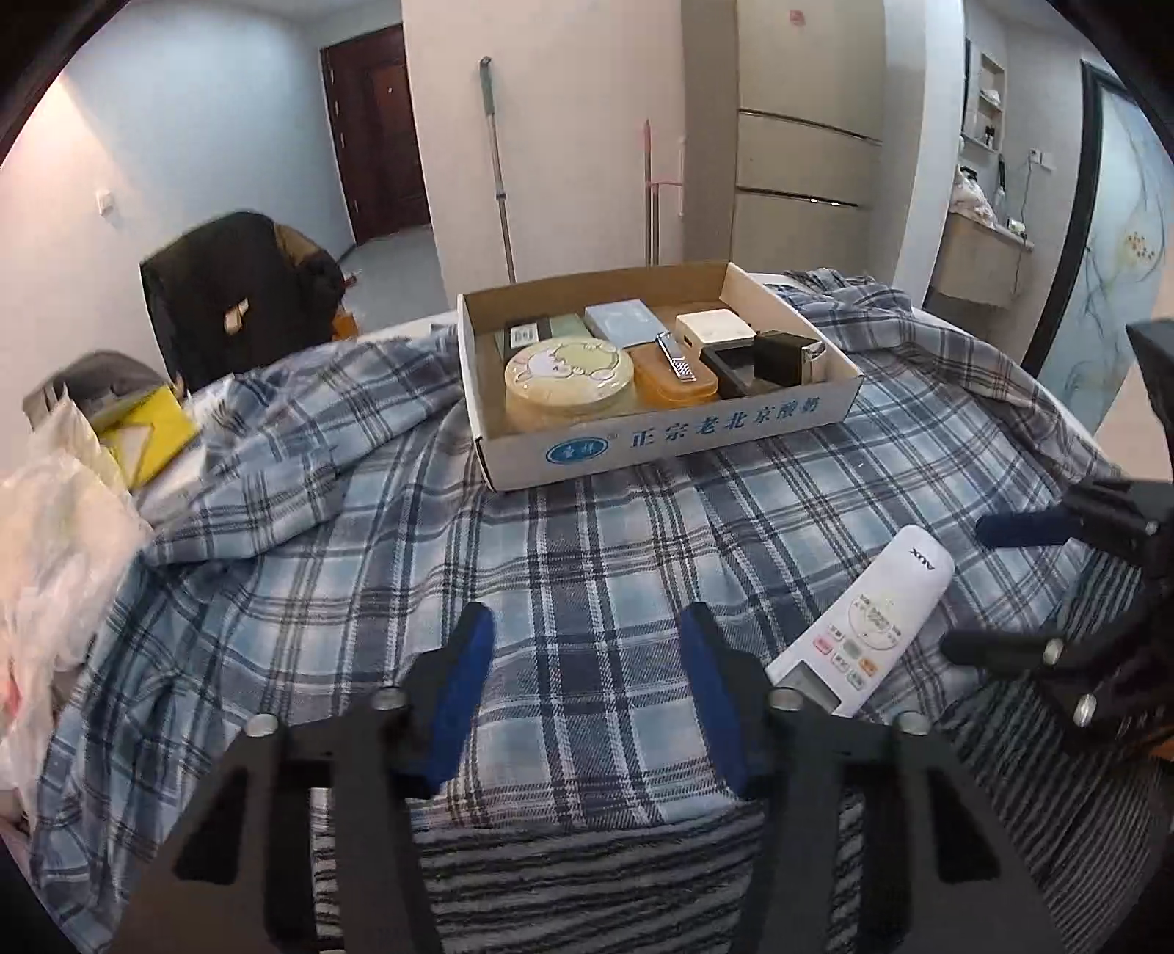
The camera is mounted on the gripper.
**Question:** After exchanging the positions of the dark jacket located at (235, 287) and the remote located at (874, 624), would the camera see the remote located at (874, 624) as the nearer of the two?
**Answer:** no

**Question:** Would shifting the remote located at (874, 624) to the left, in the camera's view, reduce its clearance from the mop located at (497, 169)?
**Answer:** yes

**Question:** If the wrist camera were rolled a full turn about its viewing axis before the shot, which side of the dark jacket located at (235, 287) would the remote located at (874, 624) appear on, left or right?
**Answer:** right

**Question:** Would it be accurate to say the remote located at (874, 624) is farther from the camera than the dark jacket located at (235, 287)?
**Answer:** no

